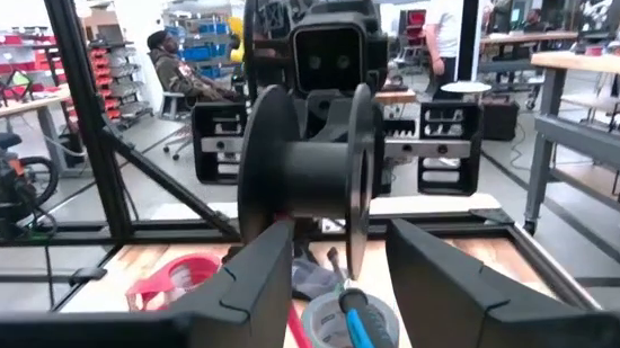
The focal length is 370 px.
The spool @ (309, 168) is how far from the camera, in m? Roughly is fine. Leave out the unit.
0.13
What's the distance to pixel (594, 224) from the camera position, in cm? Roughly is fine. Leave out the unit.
224
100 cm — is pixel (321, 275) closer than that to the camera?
Yes
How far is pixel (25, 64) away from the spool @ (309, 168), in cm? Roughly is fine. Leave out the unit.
519
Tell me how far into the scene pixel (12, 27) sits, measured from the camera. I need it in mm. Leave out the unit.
4189
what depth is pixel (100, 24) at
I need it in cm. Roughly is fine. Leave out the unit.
498
